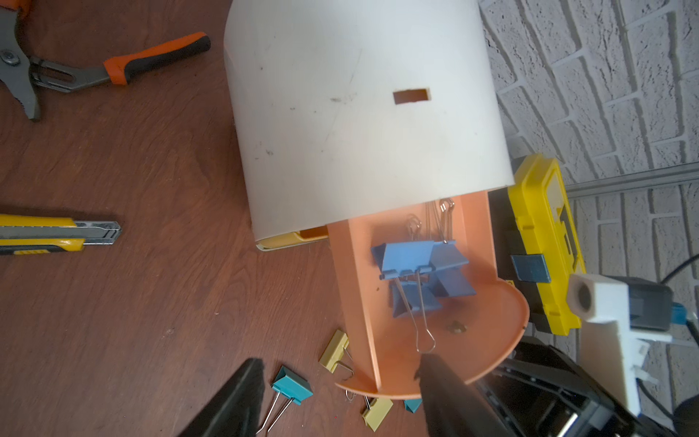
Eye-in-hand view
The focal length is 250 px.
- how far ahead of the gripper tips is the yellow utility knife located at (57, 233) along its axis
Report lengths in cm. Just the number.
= 12.0
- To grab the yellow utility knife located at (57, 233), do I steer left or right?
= left
